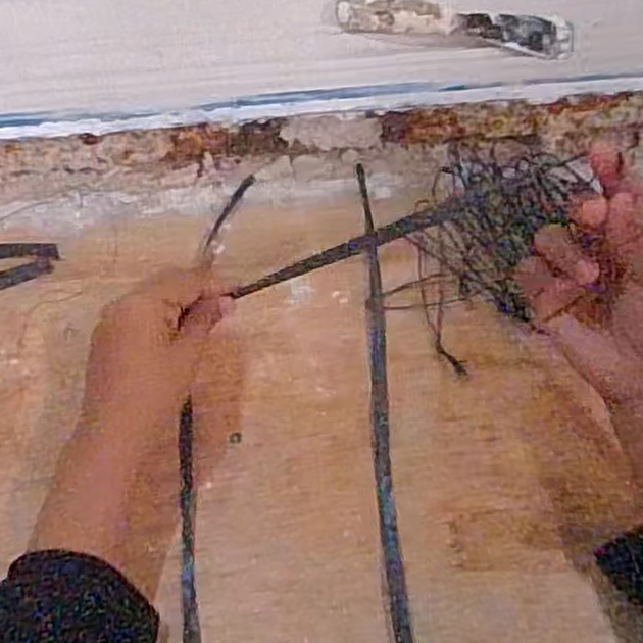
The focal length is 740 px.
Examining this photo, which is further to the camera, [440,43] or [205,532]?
[440,43]

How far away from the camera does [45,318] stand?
50.1 cm

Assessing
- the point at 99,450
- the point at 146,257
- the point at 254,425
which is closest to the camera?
the point at 99,450

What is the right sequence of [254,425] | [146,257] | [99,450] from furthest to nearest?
[146,257] → [254,425] → [99,450]

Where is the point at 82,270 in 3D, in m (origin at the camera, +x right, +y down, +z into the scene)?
(-0.172, -0.036, 0.520)

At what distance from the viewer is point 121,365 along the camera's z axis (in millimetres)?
409

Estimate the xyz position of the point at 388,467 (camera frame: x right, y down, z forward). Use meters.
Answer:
(0.039, 0.087, 0.448)

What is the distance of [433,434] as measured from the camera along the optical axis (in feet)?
1.516

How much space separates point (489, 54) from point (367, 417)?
0.923ft

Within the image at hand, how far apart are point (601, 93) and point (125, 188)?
0.360 meters

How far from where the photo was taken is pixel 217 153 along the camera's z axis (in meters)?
0.562

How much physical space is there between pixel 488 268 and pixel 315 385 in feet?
0.485

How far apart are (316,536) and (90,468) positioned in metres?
0.133

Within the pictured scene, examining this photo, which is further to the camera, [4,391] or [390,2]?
[390,2]

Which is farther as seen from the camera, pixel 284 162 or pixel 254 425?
pixel 284 162

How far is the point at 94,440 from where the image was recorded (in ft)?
1.328

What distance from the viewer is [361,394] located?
472 mm

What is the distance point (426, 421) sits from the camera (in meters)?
0.466

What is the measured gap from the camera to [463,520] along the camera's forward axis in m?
0.435

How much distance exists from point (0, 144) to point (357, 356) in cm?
30.7

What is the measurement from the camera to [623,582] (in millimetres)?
415

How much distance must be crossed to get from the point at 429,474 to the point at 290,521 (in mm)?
87

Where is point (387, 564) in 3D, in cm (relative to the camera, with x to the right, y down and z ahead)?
(3.6, 13.5, 42.1)
